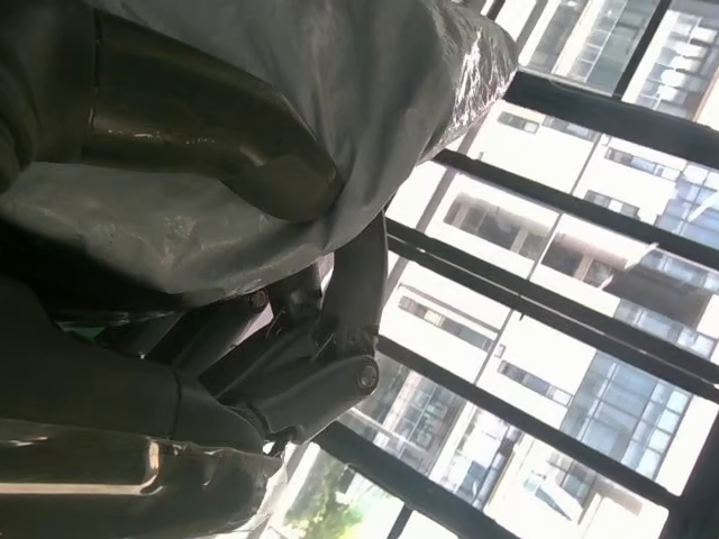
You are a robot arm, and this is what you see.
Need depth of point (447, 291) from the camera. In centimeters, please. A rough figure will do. 279 centimeters.
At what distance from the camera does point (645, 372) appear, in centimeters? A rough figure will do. 244 centimeters.
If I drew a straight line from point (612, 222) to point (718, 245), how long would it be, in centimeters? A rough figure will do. 48 centimeters.
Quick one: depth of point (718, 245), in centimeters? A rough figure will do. 247 centimeters.
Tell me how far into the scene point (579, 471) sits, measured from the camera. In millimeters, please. 2370 millimeters.
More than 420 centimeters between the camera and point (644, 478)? No.
